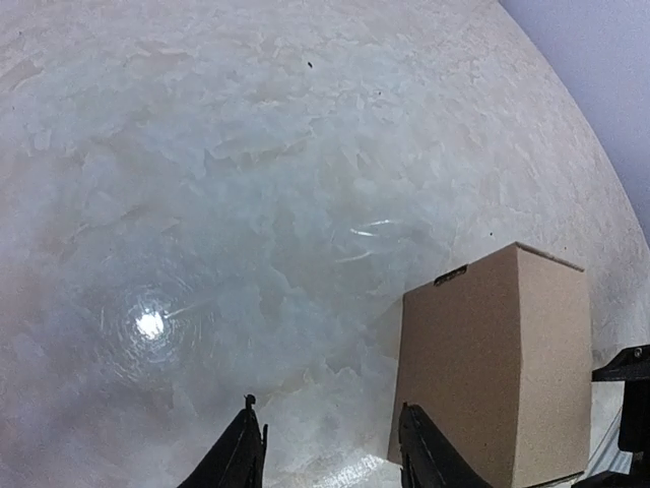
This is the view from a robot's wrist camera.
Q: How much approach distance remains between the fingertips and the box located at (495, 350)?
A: 43 millimeters or so.
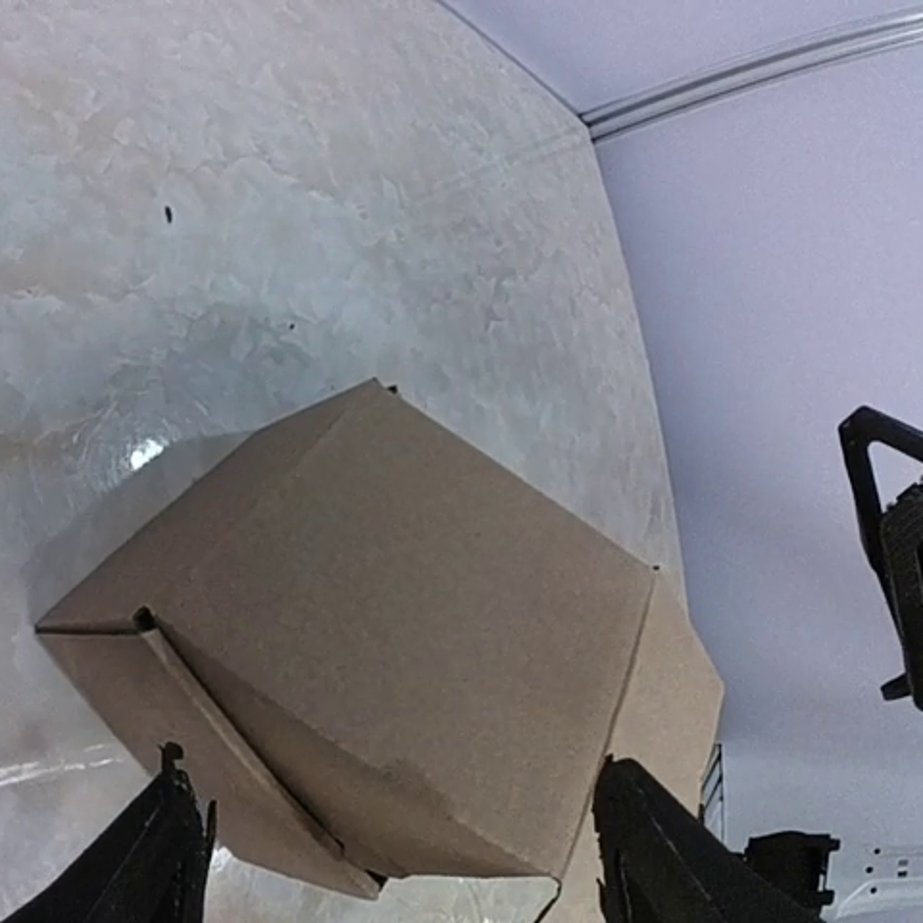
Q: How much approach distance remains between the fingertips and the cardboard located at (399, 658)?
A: 46 millimeters or so.
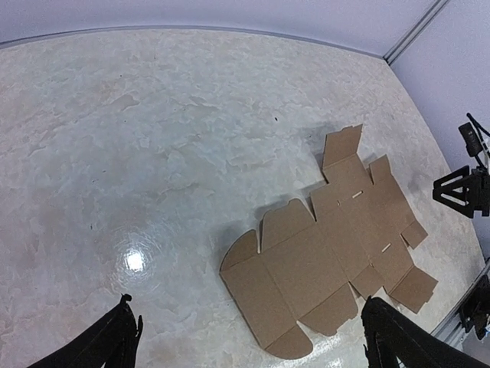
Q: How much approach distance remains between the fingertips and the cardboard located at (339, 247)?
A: 233 millimeters or so.
